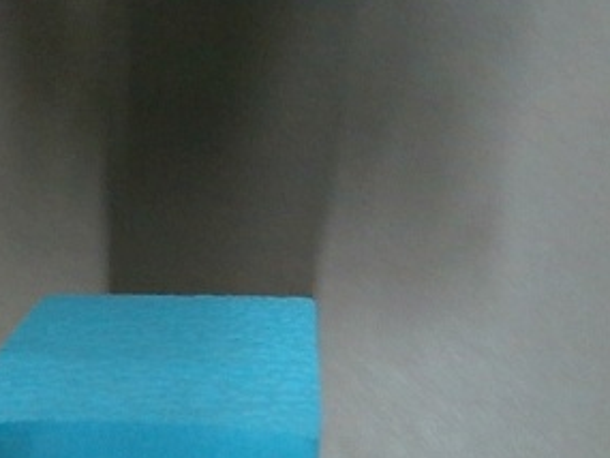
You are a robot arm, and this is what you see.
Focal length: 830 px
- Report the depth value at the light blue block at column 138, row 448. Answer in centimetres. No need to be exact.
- I'd say 12 cm.
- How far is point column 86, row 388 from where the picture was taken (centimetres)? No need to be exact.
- About 13 cm.
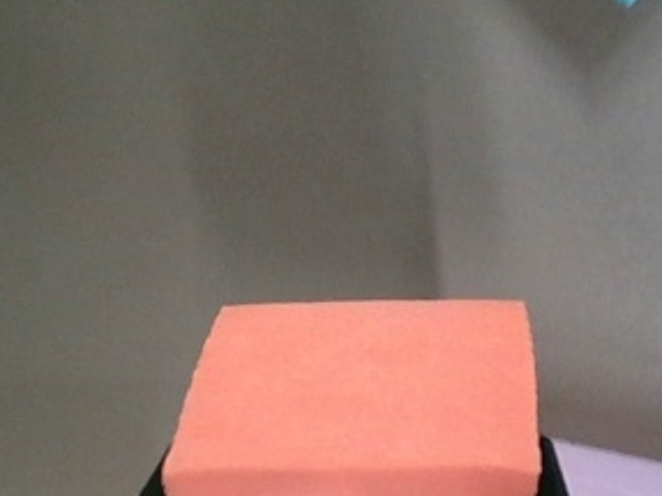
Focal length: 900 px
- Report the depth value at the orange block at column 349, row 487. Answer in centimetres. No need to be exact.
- I'd say 14 cm.
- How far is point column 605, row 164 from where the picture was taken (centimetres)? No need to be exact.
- About 27 cm.
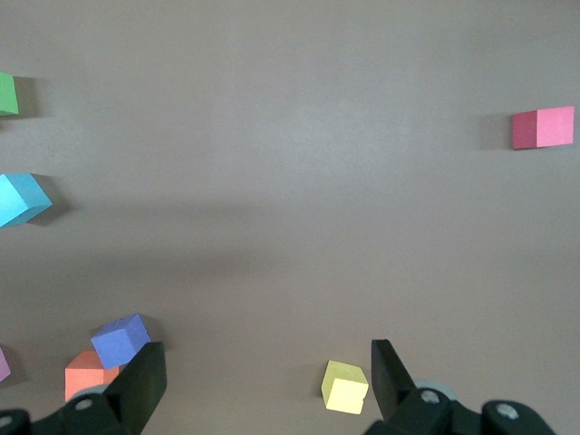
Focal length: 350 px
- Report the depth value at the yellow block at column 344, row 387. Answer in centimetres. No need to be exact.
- I'd say 60 cm.
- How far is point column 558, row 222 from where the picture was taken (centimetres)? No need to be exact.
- About 64 cm.
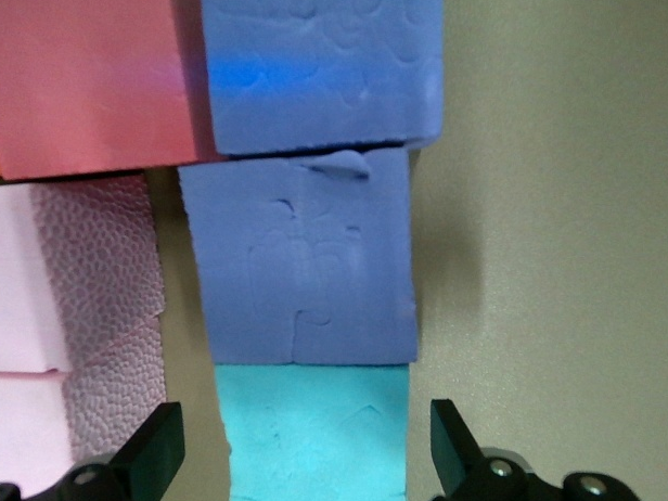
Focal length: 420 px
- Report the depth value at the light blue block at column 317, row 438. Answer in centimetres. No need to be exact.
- I'd say 12 cm.
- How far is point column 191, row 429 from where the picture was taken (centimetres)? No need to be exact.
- About 20 cm.
